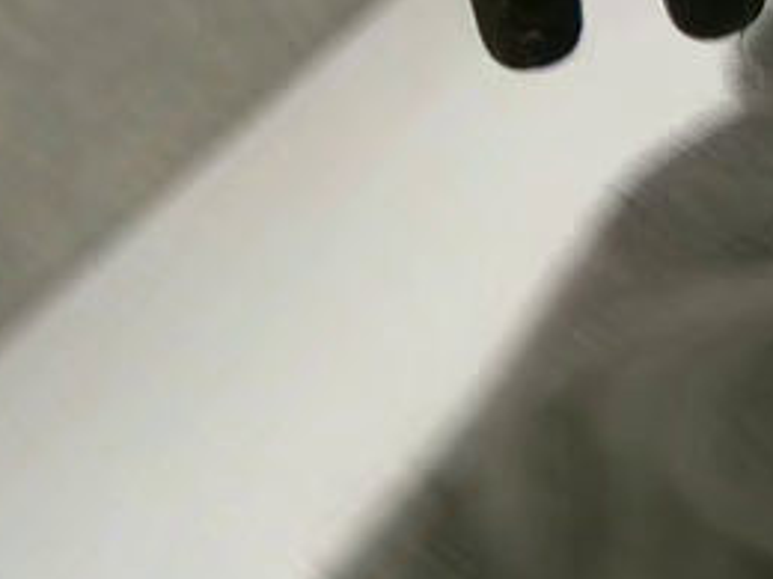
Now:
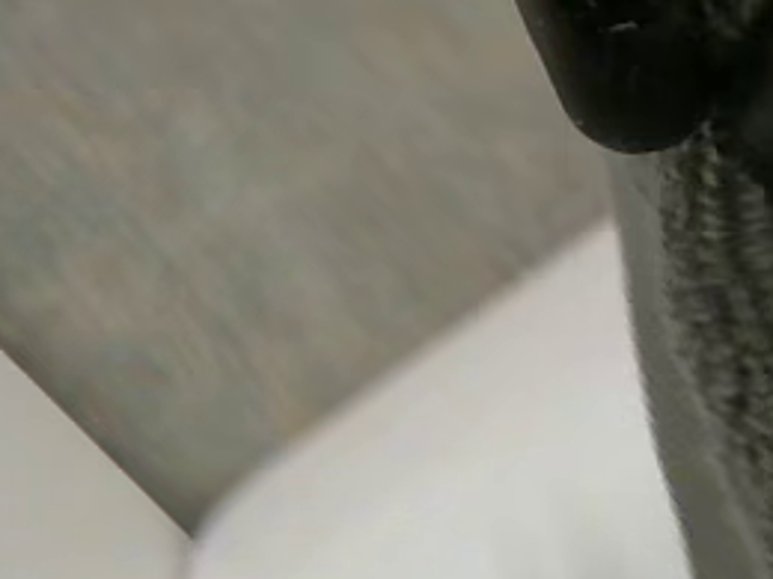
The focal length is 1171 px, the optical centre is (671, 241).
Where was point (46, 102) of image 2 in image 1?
out of view
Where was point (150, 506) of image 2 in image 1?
out of view
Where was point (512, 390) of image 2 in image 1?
out of view
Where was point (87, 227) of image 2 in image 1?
out of view
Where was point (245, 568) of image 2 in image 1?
out of view
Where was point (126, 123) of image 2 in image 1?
out of view
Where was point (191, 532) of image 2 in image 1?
out of view
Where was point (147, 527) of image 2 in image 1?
out of view
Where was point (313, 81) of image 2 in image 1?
out of view
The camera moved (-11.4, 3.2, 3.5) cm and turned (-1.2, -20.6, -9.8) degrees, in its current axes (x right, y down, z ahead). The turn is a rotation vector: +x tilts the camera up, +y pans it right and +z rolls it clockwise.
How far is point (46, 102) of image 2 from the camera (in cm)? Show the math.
In image 1: out of view, so can't triangulate
Depth ~ 58.0 cm
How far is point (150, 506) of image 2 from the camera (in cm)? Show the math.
In image 1: out of view, so can't triangulate
Depth ~ 63.0 cm
